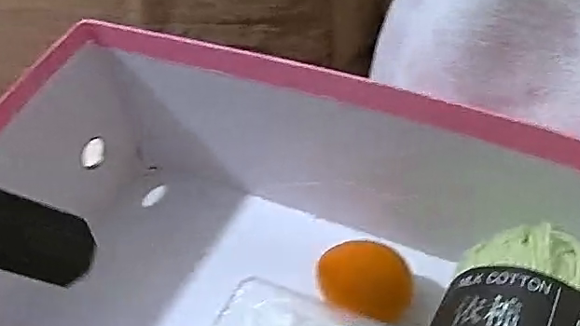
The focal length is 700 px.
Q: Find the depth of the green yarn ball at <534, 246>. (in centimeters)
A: Approximately 24.3 cm.
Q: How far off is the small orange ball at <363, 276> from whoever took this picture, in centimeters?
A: Approximately 29.6 cm.
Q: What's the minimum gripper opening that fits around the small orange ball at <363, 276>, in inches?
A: Approximately 1.7 in.
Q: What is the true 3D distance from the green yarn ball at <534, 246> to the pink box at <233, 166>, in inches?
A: Approximately 6.8 in.
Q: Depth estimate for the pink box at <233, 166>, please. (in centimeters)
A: Approximately 37.1 cm.
